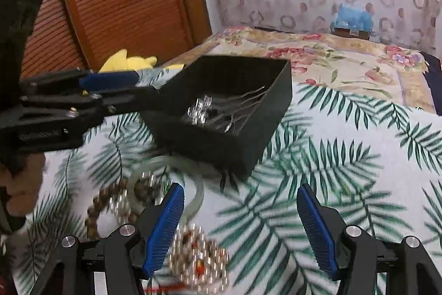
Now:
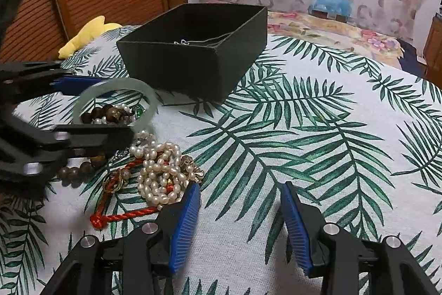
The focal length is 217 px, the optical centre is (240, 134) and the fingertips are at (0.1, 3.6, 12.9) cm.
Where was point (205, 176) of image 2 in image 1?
[232, 258]
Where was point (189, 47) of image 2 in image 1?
[215, 131]
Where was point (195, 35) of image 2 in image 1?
[219, 88]
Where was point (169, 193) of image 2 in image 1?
[199, 275]
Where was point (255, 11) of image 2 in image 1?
[278, 67]
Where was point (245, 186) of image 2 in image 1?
[269, 269]
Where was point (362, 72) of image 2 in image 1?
[390, 124]
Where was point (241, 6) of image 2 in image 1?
[264, 59]
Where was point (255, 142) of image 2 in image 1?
[280, 224]
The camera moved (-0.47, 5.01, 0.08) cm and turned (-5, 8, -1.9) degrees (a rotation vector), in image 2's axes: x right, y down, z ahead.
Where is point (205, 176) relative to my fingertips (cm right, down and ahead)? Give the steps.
Match in image 1: (232, 258)
Lens distortion: too large to triangulate
Estimated depth ~ 14.6 cm
Right of the camera = (x - centre x) * depth / focal length = (205 - 240) * 14.6 / 217 = -2.4 cm
Down from the camera = (y - centre y) * depth / focal length = (176 - 134) * 14.6 / 217 = 2.8 cm
Offset = (right, down, depth) - fingertips = (-2.4, 2.8, 14.6) - (0.1, 3.6, 12.9) = (-2.5, -0.8, 1.7) cm
Between the fingers? no
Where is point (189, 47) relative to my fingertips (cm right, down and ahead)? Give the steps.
Match in image 1: (215, 131)
Lens distortion: too large to triangulate
Estimated depth ~ 15.9 cm
Right of the camera ~ -4.1 cm
Down from the camera ~ -6.9 cm
Offset = (right, down, depth) - fingertips = (-4.1, -6.9, 15.9) - (0.1, 3.6, 12.9) = (-4.2, -10.5, 3.0) cm
Between the fingers? no
